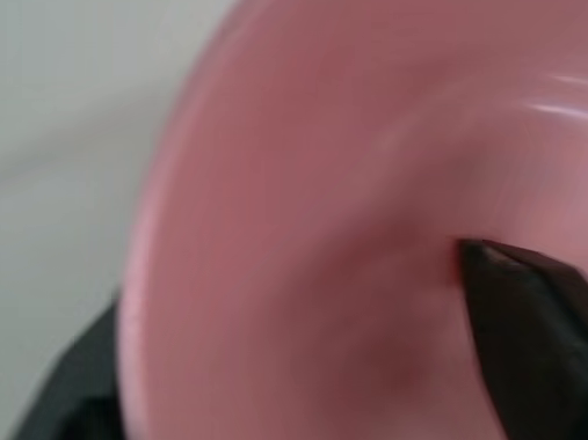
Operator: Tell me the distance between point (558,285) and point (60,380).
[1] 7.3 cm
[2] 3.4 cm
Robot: [1] 7.3 cm
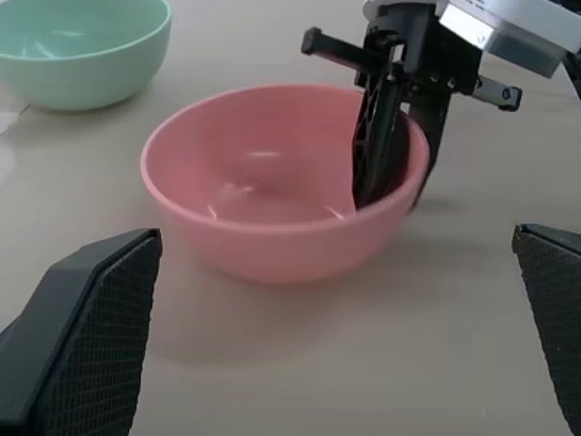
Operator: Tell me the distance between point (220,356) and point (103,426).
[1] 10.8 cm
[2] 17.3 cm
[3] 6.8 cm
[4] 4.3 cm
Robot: [2] 17.3 cm
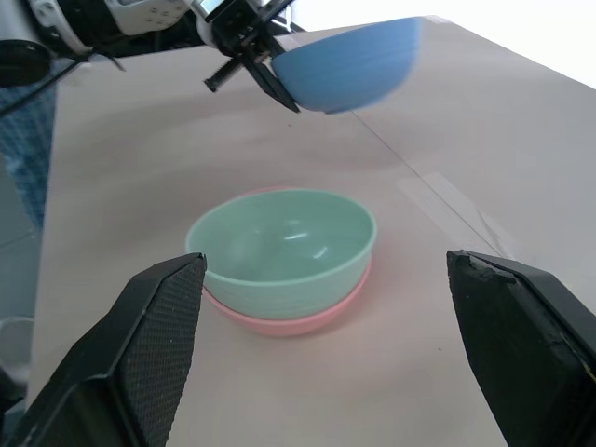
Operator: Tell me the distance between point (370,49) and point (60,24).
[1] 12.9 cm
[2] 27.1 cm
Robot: [2] 27.1 cm
